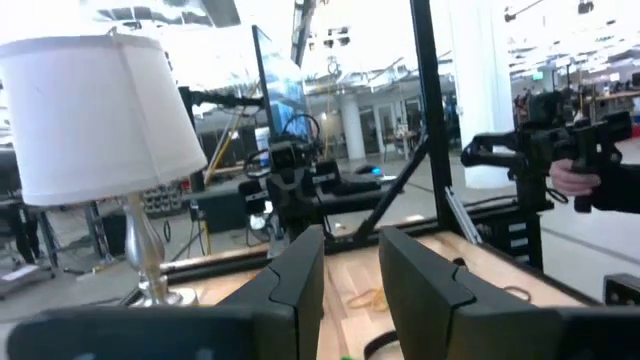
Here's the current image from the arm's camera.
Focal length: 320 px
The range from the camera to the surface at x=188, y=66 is 449.3 centimetres.
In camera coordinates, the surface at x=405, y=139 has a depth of 485.3 centimetres.
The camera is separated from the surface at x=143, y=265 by 53.9 centimetres.
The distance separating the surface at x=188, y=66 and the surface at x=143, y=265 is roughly 460.8 centimetres.
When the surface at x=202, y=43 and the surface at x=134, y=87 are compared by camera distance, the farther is the surface at x=202, y=43.
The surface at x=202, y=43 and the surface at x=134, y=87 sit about 459.9 centimetres from each other.
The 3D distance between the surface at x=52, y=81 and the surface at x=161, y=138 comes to 14.3 centimetres.
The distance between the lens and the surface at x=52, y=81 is 41.3 centimetres.
